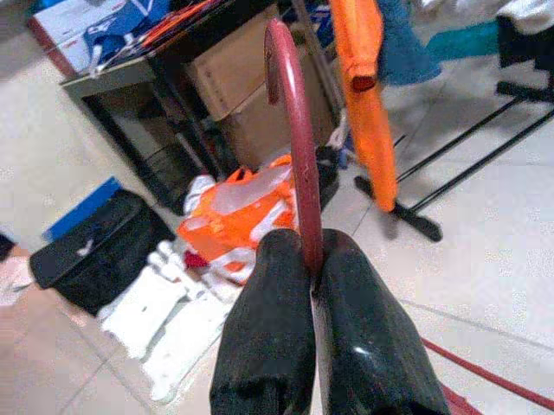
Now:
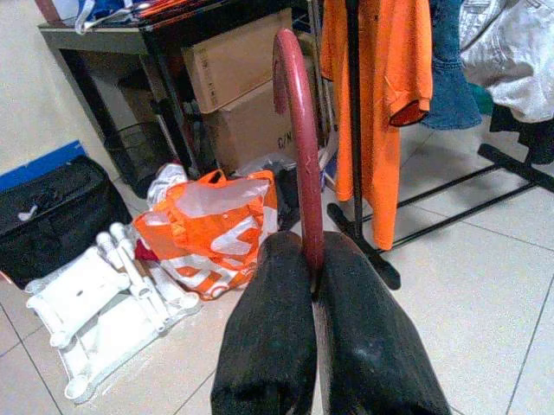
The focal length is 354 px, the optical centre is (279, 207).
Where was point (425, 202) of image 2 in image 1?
[451, 152]
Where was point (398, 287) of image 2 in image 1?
[440, 237]
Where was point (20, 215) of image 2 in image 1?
[80, 251]
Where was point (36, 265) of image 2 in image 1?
[102, 293]
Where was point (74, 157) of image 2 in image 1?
[113, 192]
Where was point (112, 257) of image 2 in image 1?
[165, 271]
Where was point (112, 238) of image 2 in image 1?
[162, 255]
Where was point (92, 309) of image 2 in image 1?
[158, 320]
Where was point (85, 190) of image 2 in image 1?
[129, 217]
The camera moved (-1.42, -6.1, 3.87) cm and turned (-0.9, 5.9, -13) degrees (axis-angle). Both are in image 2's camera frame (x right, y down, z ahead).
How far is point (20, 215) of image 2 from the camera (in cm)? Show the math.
Match in image 1: (80, 251)
Lens distortion: small
Without the rotation = (80, 251) rotated by (0.9, -5.9, 13) degrees = (25, 195)
Shift in y = 195 − 215 = -20 px
Pixels from centre = 195 − 207 = -12 px
Depth = (focal length × move down − pixels from centre × move ahead) / shift = (354 × (-6.1) − (-12) × 3.87) / (-20) = (-2159.4 − (-46.44)) / (-20) = -2112.96 / (-20) = 105.6 cm
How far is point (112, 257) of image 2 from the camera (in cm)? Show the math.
Match in image 1: (165, 271)
Lens distortion: small
Without the rotation = (165, 271) rotated by (0.9, -5.9, 13) degrees = (112, 235)
Shift in y = 235 − 257 = -22 px
Pixels from centre = 235 − 207 = 28 px
Depth = (focal length × move down − pixels from centre × move ahead) / shift = (354 × (-6.1) − 28 × 3.87) / (-22) = (-2159.4 − 108.36) / (-22) = -2267.76 / (-22) = 103.1 cm
